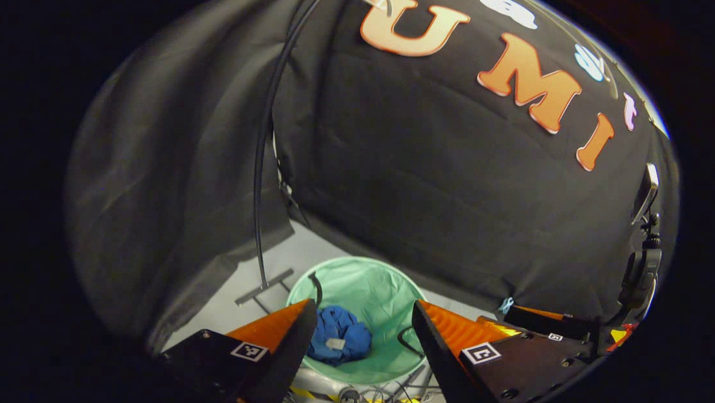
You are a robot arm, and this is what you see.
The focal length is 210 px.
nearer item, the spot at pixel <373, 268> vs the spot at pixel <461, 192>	the spot at pixel <373, 268>
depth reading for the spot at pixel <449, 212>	28.7 in
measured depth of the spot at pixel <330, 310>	22.5 in
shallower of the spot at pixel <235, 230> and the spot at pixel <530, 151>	the spot at pixel <530, 151>
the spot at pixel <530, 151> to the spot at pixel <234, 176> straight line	40.4 in
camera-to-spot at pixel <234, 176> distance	25.0 in
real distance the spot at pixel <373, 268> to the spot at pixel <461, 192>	16.9 in
